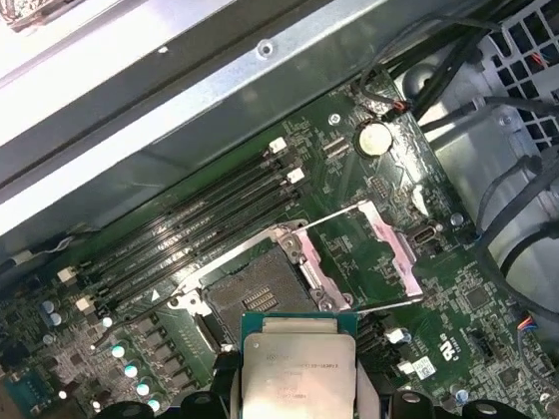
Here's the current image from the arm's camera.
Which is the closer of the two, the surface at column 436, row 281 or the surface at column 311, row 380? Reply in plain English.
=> The surface at column 311, row 380 is closer.
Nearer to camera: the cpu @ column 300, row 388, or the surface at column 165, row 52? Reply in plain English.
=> Closer: the surface at column 165, row 52
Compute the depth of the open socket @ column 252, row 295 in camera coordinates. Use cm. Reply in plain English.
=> Close to 25.2 centimetres.
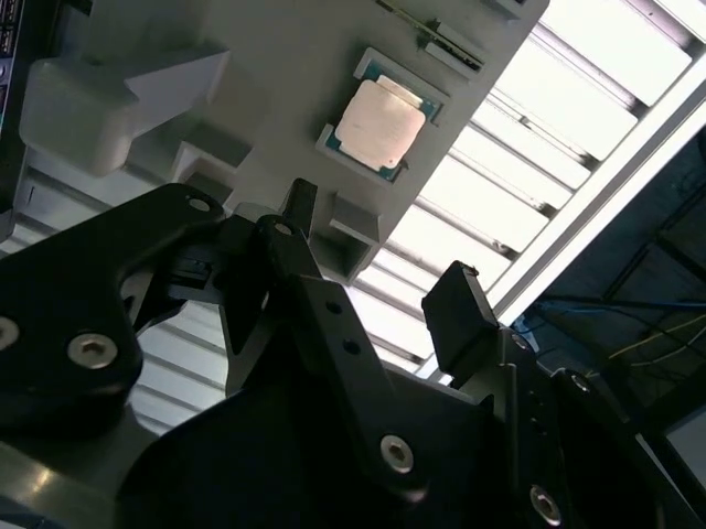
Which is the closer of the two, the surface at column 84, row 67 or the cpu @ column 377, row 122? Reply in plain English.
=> The surface at column 84, row 67 is closer.
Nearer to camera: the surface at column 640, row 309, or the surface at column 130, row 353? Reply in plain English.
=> Closer: the surface at column 130, row 353
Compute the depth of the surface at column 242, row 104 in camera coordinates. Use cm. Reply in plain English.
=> Close to 26.4 centimetres.
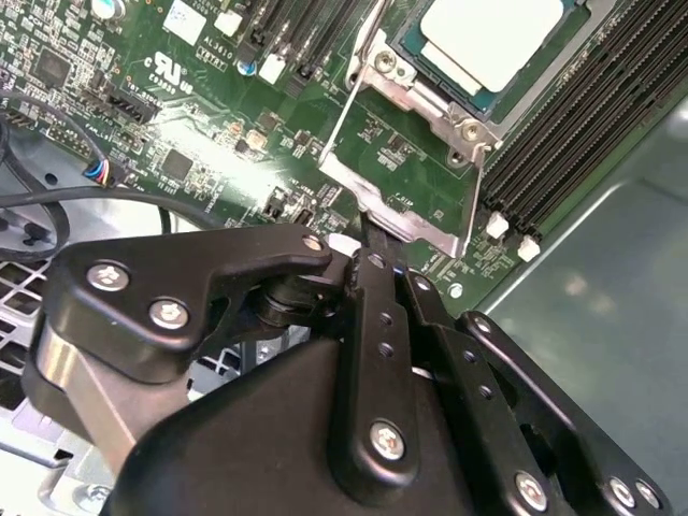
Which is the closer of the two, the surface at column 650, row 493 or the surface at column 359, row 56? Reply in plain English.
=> The surface at column 650, row 493 is closer.
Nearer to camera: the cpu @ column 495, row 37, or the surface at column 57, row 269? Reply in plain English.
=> Closer: the surface at column 57, row 269
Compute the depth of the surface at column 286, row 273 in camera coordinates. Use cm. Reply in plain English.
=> Close to 11.1 centimetres.
